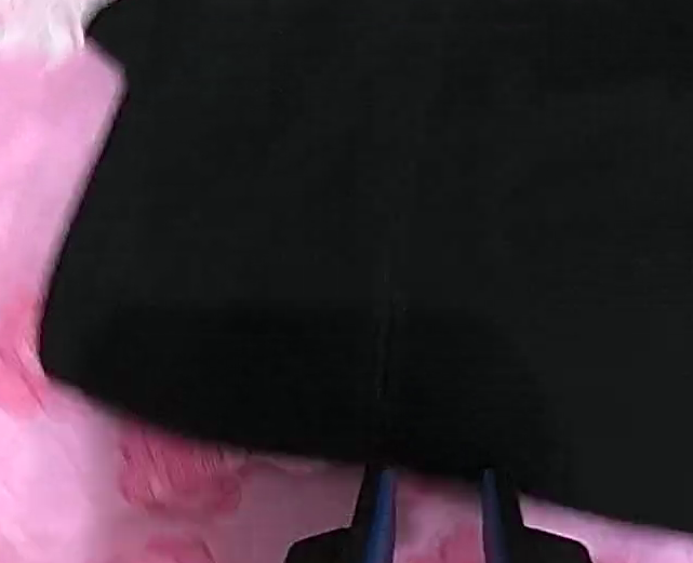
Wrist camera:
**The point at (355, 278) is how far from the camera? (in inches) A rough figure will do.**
6 in

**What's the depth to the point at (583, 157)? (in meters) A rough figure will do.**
0.17 m

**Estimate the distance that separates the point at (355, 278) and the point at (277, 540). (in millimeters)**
60 mm

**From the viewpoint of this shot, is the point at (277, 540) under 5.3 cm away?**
no

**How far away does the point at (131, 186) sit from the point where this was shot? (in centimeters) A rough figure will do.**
16 cm

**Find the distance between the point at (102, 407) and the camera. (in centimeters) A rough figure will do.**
14 cm

